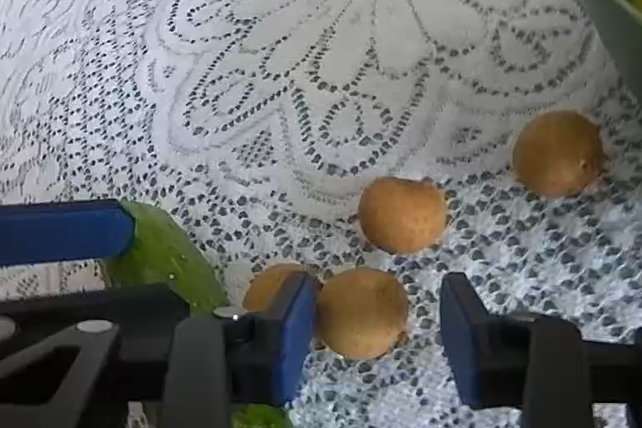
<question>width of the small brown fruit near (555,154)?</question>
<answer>Roughly 26 millimetres.</answer>
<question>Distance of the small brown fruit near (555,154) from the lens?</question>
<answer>Roughly 171 millimetres.</answer>
